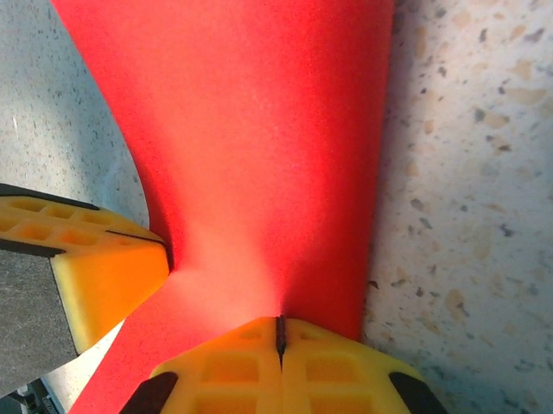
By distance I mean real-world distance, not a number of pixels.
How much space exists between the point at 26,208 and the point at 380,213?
12.5cm

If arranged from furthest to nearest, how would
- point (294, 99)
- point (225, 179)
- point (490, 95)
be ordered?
point (225, 179) → point (294, 99) → point (490, 95)

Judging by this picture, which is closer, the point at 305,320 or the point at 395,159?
the point at 395,159

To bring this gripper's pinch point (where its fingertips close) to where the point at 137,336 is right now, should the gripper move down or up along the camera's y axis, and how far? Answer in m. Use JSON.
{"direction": "down", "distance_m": 0.026}

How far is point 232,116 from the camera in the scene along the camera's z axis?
0.088 metres

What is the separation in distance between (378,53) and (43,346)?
120 millimetres

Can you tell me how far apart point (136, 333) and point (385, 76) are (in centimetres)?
15.7

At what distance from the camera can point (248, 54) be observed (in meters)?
0.079

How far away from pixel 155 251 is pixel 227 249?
35 mm

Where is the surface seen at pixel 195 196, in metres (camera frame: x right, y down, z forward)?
(-0.026, -0.005, 0.108)

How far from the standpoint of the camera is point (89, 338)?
106 millimetres

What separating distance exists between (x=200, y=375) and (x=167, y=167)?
74 mm

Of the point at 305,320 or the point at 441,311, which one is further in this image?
the point at 305,320

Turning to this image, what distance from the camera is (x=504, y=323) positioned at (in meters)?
0.057

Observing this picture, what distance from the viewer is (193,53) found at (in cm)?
9.2

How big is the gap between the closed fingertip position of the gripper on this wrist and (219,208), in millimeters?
41

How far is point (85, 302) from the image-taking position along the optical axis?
102 mm

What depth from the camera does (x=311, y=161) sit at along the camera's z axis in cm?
7.4

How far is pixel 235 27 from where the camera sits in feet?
0.260

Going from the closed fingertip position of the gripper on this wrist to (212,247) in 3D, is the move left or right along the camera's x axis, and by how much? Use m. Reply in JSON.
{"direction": "left", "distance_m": 0.022}

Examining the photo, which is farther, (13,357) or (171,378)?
(13,357)

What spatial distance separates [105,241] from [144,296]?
0.024 meters

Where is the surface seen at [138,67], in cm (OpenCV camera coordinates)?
(-4.5, -4.6, 10.9)

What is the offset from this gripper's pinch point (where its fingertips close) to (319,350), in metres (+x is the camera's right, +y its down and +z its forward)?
(0.007, -0.005, -0.022)

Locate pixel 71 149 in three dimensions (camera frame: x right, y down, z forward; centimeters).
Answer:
(-11.6, -3.4, 18.8)

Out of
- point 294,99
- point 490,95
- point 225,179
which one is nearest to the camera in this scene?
point 490,95

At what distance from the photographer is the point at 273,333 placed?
3.10 inches
